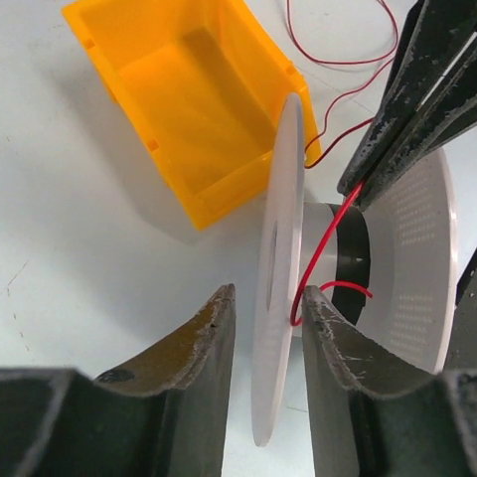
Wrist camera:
The side offset from the fingertips to the orange bin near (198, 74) works out to 6.5 centimeters left.
The fingertips would come level with the orange bin after a forward move of 27.7 centimeters.
